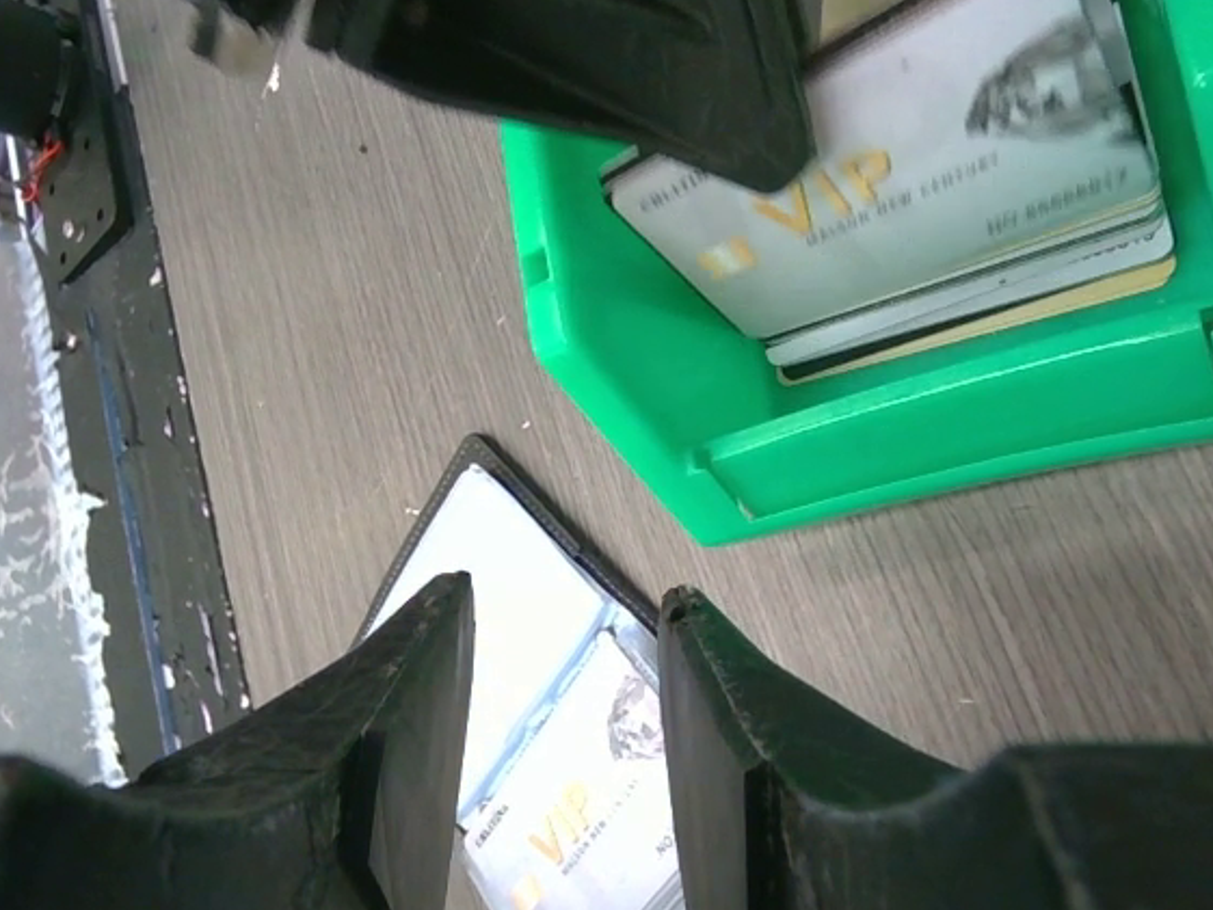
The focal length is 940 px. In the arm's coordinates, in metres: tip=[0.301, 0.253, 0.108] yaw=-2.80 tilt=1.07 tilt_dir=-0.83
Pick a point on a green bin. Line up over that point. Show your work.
Green bin: at (1194, 364)
Going straight down, the gripper lands at: (801, 583)
Offset right in the picture: about 0.085 m
Offset up in the picture: about 0.037 m
Picture right, in the arm's axes = (cos(yaw), sin(yaw)) = (cos(-2.80), sin(-2.80)) = (-0.942, -0.335)
Picture up, in the arm's axes = (-sin(yaw), cos(yaw)) = (0.335, -0.942)
Move = offset right * picture right + offset up * picture up = 0.085 * (-0.942, -0.335) + 0.037 * (0.335, -0.942) = (-0.068, -0.063) m
New position = tip + move = (0.301, 0.253) + (-0.068, -0.063) = (0.233, 0.190) m
Distance to move = sqrt((-0.068)^2 + (-0.063)^2) = 0.093 m
Lined up already (within 0.02 m)? 0.093 >= 0.02, so no
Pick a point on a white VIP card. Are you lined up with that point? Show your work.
White VIP card: at (978, 130)
Going straight down, the gripper lands at: (801, 583)
Offset right in the picture: about 0.056 m
Offset up in the picture: about 0.079 m
Picture right, in the arm's axes = (cos(yaw), sin(yaw)) = (cos(-2.80), sin(-2.80)) = (-0.942, -0.335)
Picture up, in the arm's axes = (-sin(yaw), cos(yaw)) = (0.335, -0.942)
Move = offset right * picture right + offset up * picture up = 0.056 * (-0.942, -0.335) + 0.079 * (0.335, -0.942) = (-0.026, -0.093) m
New position = tip + move = (0.301, 0.253) + (-0.026, -0.093) = (0.275, 0.160) m
Distance to move = sqrt((-0.026)^2 + (-0.093)^2) = 0.097 m
Lined up (within 0.02 m)? 0.097 >= 0.02, so no
